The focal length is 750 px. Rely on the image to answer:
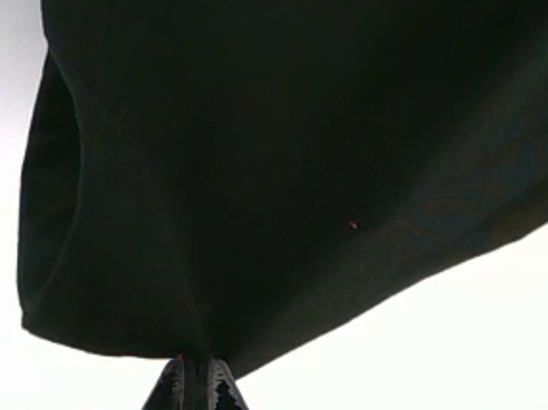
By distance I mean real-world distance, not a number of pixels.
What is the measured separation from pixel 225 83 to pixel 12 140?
74mm

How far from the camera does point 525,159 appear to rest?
293 mm

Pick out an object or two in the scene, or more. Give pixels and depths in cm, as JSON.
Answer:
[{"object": "black cloth", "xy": [389, 69], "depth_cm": 26.9}]

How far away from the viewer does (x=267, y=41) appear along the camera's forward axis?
25.4 cm

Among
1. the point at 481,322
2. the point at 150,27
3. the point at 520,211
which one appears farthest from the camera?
the point at 481,322

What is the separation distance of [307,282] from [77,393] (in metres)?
0.102

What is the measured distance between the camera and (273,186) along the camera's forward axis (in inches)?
10.64

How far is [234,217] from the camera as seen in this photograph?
26.9 centimetres

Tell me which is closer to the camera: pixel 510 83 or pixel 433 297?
pixel 510 83

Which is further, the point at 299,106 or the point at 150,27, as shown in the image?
the point at 299,106

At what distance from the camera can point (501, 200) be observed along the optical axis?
0.297 meters

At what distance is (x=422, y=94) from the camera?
10.74 inches

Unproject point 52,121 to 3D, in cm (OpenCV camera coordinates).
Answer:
(-7.2, -2.7, 24.1)

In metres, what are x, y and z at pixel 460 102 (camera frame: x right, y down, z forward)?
(0.065, -0.035, 0.274)

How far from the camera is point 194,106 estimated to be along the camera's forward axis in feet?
0.829

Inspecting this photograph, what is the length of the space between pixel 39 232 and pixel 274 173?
84 mm

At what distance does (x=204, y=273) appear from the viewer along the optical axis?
0.883 ft
